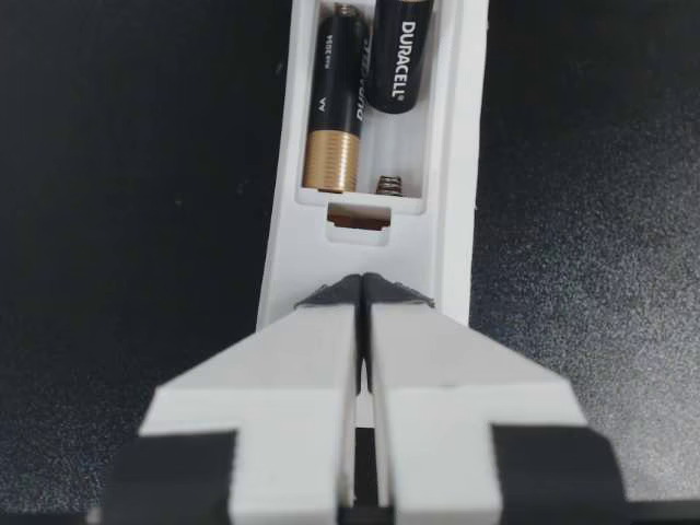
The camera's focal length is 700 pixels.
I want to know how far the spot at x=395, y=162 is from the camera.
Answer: 0.188m.
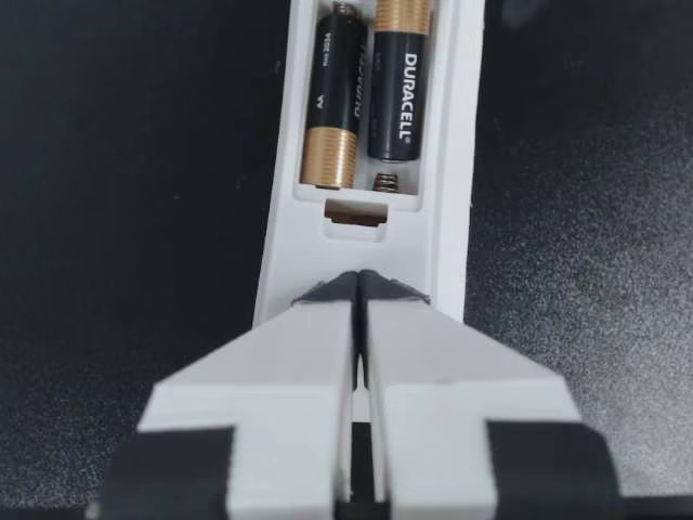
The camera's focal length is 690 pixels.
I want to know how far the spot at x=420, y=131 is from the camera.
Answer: 0.181m.
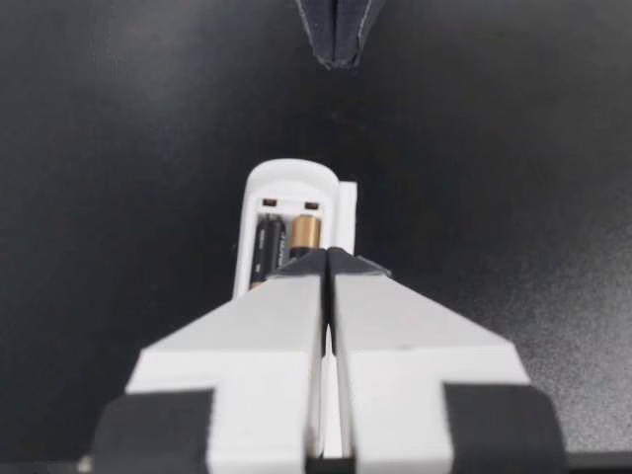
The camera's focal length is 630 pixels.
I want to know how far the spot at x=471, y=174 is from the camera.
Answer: 0.340m.
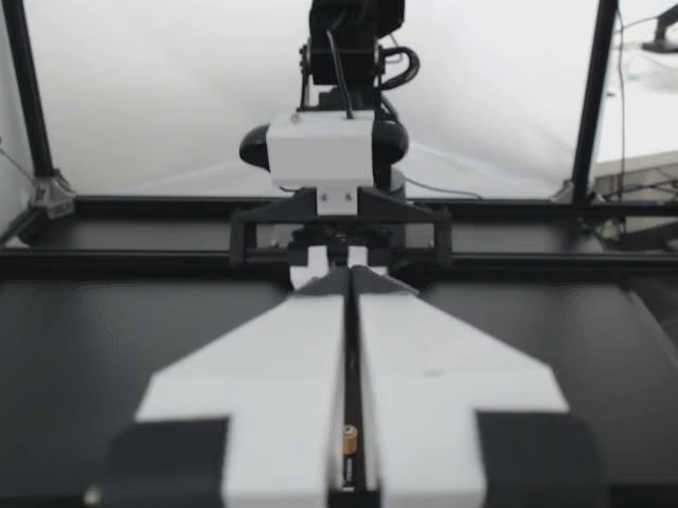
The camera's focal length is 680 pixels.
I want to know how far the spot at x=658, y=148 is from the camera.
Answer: 1.044m.
